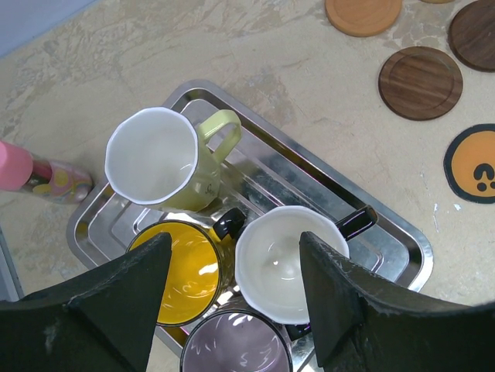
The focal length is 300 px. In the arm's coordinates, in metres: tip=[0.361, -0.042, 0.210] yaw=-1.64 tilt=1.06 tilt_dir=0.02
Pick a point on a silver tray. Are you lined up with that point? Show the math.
Silver tray: at (268, 172)
Where the gripper would land, going straight down: (256, 245)
Gap right in the image ≈ 0.001 m
Gap up in the image ≈ 0.085 m
Image right, in the arm's axes = (cos(yaw), sin(yaw)) = (cos(-1.64), sin(-1.64)) = (-0.069, -0.998)
Image up, in the arm's axes = (-sin(yaw), cos(yaw)) = (0.998, -0.069)
Move = gap right × image right + gap up × image up = 0.001 × (-0.069, -0.998) + 0.085 × (0.998, -0.069) = (0.085, -0.007) m
New position = tip + move = (0.361, -0.042) + (0.085, -0.007) = (0.446, -0.049) m
Distance to move = √(0.085² + (-0.007)²) = 0.085 m
Lined up (within 0.02 m)? 0.085 ≥ 0.02, so no
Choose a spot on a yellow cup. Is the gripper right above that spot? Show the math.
Yellow cup: at (202, 261)
Where the gripper would land, going straight down: (256, 245)
Gap right in the image ≈ -0.071 m
Gap up in the image ≈ -0.014 m
Image right, in the arm's axes = (cos(yaw), sin(yaw)) = (cos(-1.64), sin(-1.64)) = (-0.069, -0.998)
Image up, in the arm's axes = (-sin(yaw), cos(yaw)) = (0.998, -0.069)
Move = gap right × image right + gap up × image up = -0.071 × (-0.069, -0.998) + (-0.014) × (0.998, -0.069) = (-0.009, 0.072) m
New position = tip + move = (0.361, -0.042) + (-0.009, 0.072) = (0.352, 0.030) m
Distance to move = √((-0.009)² + 0.072²) = 0.073 m
Lined up (within 0.02 m)? 0.073 ≥ 0.02, so no
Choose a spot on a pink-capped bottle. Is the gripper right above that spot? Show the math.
Pink-capped bottle: at (60, 182)
Where the gripper would land, going straight down: (256, 245)
Gap right in the image ≈ -0.214 m
Gap up in the image ≈ 0.066 m
Image right, in the arm's axes = (cos(yaw), sin(yaw)) = (cos(-1.64), sin(-1.64)) = (-0.069, -0.998)
Image up, in the arm's axes = (-sin(yaw), cos(yaw)) = (0.998, -0.069)
Move = gap right × image right + gap up × image up = -0.214 × (-0.069, -0.998) + 0.066 × (0.998, -0.069) = (0.081, 0.209) m
New position = tip + move = (0.361, -0.042) + (0.081, 0.209) = (0.442, 0.167) m
Distance to move = √(0.081² + 0.209²) = 0.224 m
Lined up (within 0.02 m)? 0.224 ≥ 0.02, so no
